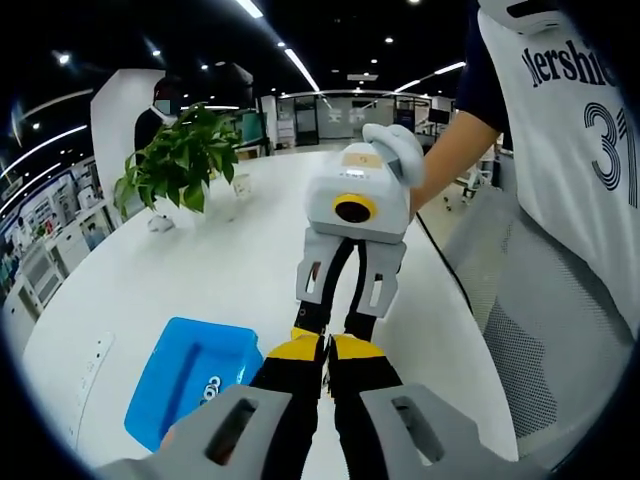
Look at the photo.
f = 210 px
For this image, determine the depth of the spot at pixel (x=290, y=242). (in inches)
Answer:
17.0 in
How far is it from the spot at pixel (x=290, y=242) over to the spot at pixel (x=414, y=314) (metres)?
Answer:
0.278 m
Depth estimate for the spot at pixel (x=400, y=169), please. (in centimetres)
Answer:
13.3 cm
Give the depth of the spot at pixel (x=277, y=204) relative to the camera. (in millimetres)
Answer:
618 mm
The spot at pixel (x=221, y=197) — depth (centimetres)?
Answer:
74.2 cm
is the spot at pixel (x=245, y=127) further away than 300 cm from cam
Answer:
no
